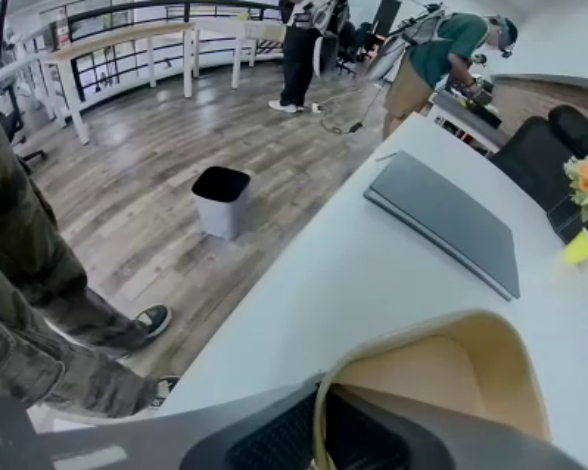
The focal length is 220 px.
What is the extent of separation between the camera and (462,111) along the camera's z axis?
1206 mm

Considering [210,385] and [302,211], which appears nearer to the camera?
[210,385]

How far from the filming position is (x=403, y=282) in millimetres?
173

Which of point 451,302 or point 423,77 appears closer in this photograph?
point 451,302

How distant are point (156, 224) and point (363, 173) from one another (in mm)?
1167

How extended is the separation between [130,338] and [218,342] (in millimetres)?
779

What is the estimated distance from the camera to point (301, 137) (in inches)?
76.07

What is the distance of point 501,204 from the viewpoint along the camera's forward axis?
33.4cm

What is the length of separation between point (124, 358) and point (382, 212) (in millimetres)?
1020

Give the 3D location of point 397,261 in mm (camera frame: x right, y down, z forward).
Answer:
(93, 22, 186)

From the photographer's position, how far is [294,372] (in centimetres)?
11.7

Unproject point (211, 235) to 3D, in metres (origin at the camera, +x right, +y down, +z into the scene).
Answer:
(-0.419, -0.007, 1.122)

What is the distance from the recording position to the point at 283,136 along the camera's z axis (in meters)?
1.894

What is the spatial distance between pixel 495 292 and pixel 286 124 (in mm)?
2195

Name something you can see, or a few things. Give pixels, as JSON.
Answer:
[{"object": "bin", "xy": [221, 199]}]

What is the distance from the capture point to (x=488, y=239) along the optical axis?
224 millimetres

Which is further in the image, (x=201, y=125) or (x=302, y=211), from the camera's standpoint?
(x=201, y=125)

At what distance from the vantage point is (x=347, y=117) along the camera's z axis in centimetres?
249.6
